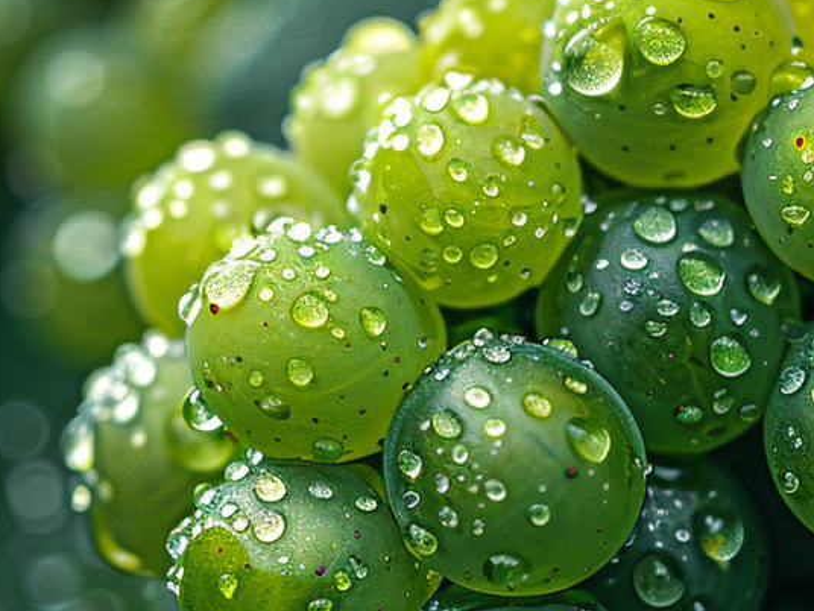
- I need to know: is the dark green grape located at x=676, y=313 over 30 centimetres from the camera? Return a boolean.
- False
- Give me the range from the camera to pixel x=687, y=98. Use centimeters.
- 12.1 centimetres
- Depth of pixel x=722, y=596 from the viewer, in centimeters?
- 12.5 centimetres
- Depth reading at pixel x=507, y=493, in centimeters?
- 11.2 centimetres
- What distance is pixel x=688, y=453 from the camera at, in centimeters?
- 12.7 centimetres
